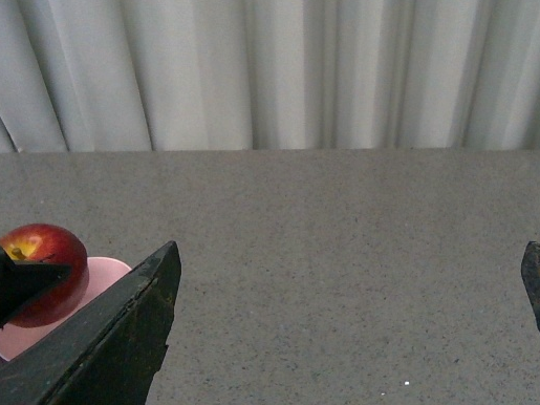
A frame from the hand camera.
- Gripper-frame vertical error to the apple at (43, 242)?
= 6.6 inches down
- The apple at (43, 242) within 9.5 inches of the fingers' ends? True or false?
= False
